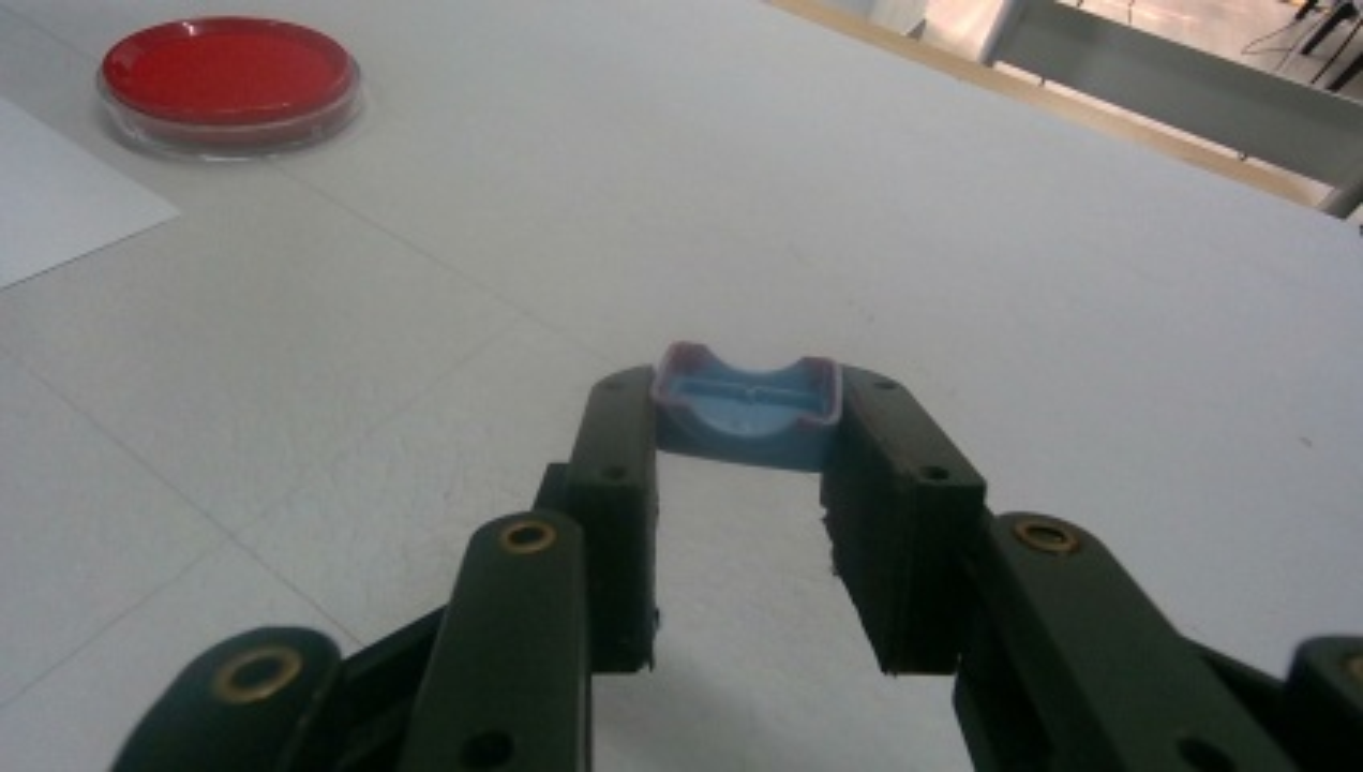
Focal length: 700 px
Determine whether the blue cap at (747, 400) is wider than 0.03 m. (Y/N)
=> N.
Give an estimate of the overall length of the blue cap at (747, 400).
=> 0.022 m.
Estimate the camera's range to the blue cap at (747, 400).
=> 0.083 m.
